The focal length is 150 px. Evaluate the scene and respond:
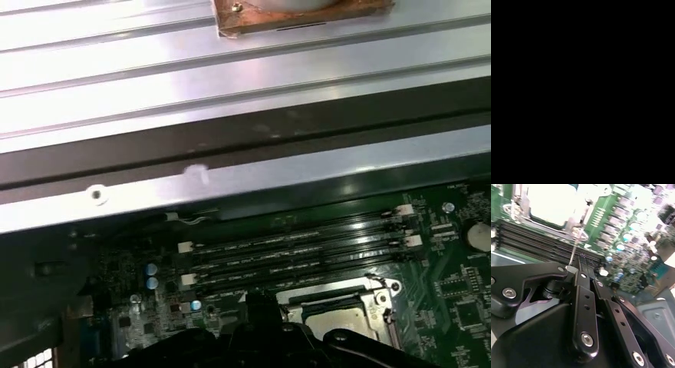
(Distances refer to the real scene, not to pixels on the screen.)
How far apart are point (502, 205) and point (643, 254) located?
0.589ft

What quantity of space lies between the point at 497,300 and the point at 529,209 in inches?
5.07

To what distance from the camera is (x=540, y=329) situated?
65 mm

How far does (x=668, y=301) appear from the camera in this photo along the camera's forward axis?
7.36 inches

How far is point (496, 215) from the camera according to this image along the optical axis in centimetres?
17.1

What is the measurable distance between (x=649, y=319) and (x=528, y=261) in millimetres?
171

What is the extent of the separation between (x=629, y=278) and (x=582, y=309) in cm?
16.6

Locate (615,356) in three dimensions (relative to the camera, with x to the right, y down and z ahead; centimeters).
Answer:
(1.5, 3.7, 7.1)

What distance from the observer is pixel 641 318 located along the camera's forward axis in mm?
107

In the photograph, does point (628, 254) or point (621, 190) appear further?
point (628, 254)

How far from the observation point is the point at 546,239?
18.8cm

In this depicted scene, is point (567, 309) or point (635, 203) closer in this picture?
point (567, 309)

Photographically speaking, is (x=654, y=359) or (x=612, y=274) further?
(x=612, y=274)

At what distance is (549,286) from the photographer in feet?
0.34

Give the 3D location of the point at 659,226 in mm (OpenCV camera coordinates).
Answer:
(86, -56, 177)

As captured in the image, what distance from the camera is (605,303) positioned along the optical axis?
9.7cm

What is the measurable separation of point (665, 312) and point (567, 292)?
127 mm

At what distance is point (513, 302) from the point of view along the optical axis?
0.07 meters

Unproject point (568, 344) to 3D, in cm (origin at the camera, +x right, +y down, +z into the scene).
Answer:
(-0.6, 2.8, 6.2)

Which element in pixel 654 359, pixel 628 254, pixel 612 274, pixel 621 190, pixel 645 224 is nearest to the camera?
pixel 654 359

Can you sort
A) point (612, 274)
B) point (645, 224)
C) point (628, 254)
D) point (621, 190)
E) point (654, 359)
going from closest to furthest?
point (654, 359) → point (621, 190) → point (645, 224) → point (628, 254) → point (612, 274)

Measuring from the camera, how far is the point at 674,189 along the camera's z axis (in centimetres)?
15.2

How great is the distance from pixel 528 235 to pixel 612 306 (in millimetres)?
142
